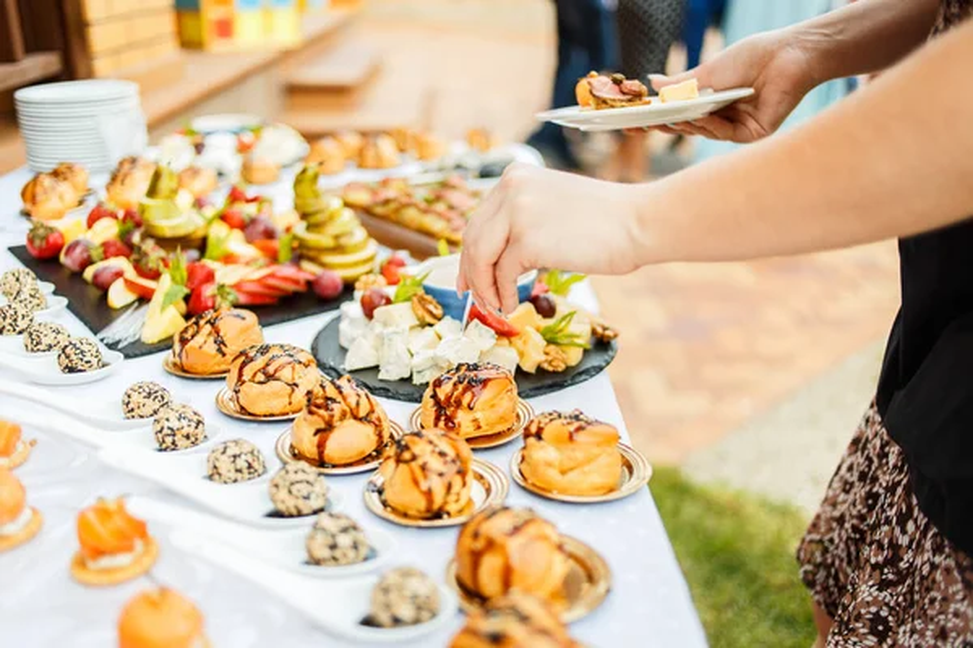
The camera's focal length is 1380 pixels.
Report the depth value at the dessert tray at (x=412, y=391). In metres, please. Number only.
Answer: 1.112
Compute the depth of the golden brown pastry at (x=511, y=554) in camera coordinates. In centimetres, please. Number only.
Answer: 82.6
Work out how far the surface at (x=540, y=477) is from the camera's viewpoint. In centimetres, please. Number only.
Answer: 95.7
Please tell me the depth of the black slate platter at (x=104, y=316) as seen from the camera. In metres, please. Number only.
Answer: 1.273
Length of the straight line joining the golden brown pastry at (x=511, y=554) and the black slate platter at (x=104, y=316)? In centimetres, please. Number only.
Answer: 59.7
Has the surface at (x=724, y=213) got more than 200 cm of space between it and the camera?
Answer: No.
